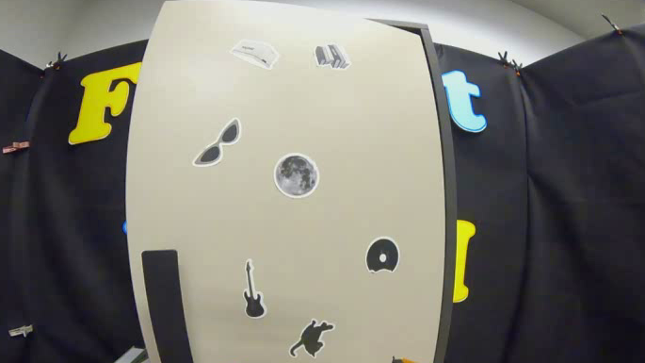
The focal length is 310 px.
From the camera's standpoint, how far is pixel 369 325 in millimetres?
318

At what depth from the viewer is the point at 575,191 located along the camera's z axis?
35.25 inches

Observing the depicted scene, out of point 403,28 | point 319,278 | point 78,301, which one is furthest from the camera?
point 78,301

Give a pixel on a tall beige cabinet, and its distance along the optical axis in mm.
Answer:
(290, 246), 302 mm

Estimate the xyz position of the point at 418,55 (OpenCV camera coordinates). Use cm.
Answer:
(14.1, -22.4, 41.5)

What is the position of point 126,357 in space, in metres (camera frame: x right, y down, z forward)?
(-0.432, 0.410, 0.461)

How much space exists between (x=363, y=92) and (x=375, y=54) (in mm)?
80

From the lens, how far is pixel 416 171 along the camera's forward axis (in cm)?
37.3

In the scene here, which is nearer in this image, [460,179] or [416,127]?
[416,127]

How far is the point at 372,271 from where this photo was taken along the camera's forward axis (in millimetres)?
330

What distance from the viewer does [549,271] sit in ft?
3.16

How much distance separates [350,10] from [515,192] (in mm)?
1116

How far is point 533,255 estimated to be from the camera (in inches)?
41.15

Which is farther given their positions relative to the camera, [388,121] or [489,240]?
[489,240]

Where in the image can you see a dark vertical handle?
(168, 317)

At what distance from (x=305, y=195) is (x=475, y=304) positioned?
3.557 feet

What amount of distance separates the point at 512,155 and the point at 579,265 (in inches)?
22.95

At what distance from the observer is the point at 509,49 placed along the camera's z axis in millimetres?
1236

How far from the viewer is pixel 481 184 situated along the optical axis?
1093 millimetres
